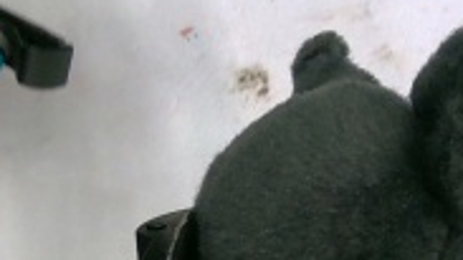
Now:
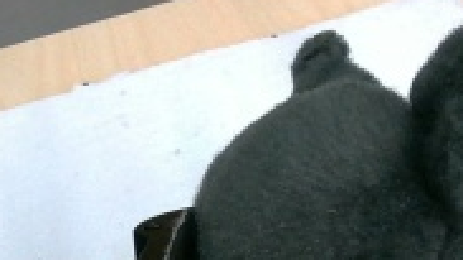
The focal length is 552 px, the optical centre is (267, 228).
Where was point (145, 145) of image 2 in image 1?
out of view
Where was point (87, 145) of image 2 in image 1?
out of view
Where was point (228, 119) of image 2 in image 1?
out of view
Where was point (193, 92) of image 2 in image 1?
out of view
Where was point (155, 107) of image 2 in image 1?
out of view
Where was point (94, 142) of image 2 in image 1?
out of view
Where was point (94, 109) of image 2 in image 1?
out of view
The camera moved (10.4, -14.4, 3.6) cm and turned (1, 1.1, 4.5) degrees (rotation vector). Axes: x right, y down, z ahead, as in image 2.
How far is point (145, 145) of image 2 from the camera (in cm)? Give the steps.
In image 1: out of view, so can't triangulate
Estimated depth ~ 32.2 cm
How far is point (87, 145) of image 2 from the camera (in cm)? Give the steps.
In image 1: out of view, so can't triangulate
Estimated depth ~ 32.3 cm
